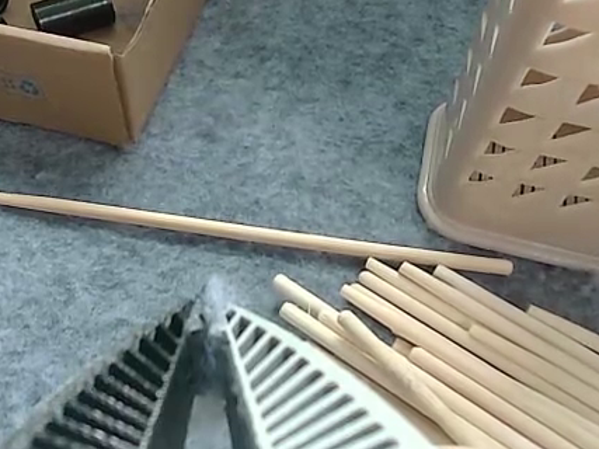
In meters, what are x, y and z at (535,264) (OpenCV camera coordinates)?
(0.086, 0.015, 0.243)

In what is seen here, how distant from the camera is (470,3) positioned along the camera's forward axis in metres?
0.325

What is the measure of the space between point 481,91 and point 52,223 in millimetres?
158

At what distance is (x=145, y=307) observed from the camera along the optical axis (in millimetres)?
220

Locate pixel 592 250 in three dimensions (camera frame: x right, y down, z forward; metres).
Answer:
(0.103, 0.009, 0.236)

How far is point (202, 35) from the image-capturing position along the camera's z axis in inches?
11.74

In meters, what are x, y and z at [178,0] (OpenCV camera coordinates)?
(-0.051, -0.094, 0.262)

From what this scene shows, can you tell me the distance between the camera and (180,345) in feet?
0.383

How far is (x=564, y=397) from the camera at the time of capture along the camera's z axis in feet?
0.693

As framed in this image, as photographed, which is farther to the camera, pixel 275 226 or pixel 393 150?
pixel 393 150

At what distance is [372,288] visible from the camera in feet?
0.748

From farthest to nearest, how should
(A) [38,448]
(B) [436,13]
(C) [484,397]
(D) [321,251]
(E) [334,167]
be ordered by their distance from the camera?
(B) [436,13] > (E) [334,167] > (D) [321,251] > (C) [484,397] > (A) [38,448]

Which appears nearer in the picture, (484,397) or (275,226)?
(484,397)

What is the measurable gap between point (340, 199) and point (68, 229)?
10.6 centimetres

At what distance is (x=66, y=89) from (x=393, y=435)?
191 mm

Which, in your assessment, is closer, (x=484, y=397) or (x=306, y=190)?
(x=484, y=397)

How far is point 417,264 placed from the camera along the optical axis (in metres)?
0.239

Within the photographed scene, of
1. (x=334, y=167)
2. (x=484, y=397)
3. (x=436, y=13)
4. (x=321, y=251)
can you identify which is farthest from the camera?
(x=436, y=13)

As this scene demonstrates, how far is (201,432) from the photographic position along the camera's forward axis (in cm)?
19.6

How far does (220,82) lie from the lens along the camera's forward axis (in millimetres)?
282

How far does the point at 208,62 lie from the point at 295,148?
0.063 meters

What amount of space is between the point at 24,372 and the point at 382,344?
0.117 metres

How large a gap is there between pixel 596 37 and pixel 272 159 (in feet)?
0.426
